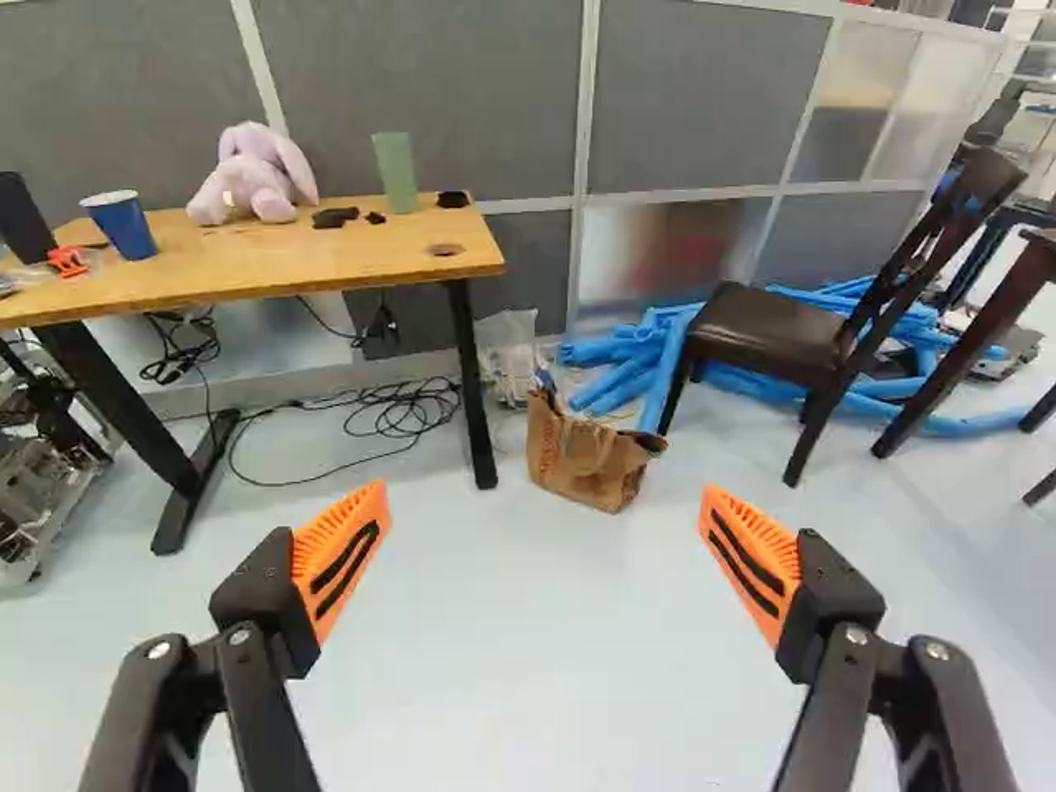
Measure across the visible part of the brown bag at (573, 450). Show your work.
Actual size ≈ 34.6 cm
Edge pixels: (527, 431), (641, 480)
Size in the image = √((641 − 527)² + (480 − 431)²) = 124 px
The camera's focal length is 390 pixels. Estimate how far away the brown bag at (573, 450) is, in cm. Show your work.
Depth = focal length × actual size / size in the image = 390 × 34.6 / 124 = 108.8 cm
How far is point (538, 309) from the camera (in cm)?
157.1
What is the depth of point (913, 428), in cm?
122.6
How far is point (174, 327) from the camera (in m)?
1.074
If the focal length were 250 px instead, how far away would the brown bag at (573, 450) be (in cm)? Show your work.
Depth = focal length × actual size / size in the image = 250 × 34.6 / 124 = 69.8 cm
